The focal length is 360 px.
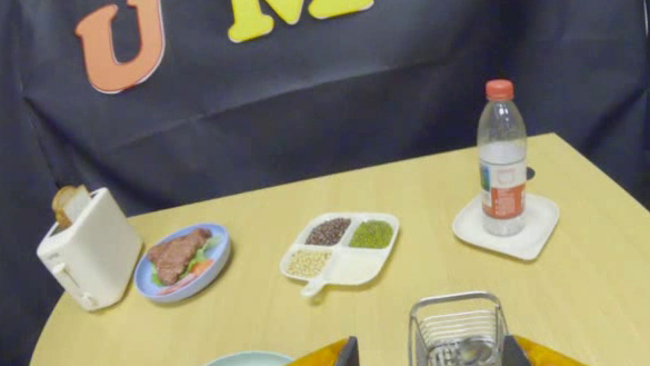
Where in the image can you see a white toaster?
(89, 263)

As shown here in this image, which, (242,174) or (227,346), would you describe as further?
(242,174)

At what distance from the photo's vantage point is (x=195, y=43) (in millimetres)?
779

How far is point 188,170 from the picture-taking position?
919 mm

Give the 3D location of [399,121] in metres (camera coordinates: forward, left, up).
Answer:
(0.830, -0.172, 0.167)

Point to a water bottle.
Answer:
[502,160]

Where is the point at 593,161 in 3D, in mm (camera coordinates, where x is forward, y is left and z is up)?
(744, -693, 70)

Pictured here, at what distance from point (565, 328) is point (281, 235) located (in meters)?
0.455

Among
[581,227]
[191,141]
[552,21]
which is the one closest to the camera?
[581,227]

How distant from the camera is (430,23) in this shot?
714 millimetres

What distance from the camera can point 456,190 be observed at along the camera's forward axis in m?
0.590

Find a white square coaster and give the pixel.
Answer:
(507, 229)

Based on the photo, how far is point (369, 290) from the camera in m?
0.422

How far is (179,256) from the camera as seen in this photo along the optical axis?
56.6cm

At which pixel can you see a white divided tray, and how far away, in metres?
(340,248), 0.494 metres

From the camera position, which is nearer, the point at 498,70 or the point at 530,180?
the point at 530,180

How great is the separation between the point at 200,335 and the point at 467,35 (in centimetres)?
84.2

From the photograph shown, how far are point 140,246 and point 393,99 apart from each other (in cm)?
67.5

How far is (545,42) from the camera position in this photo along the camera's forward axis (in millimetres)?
675

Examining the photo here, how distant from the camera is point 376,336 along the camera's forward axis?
1.153ft

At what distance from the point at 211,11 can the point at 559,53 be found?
0.854 meters

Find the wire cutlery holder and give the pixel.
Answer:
[458,350]
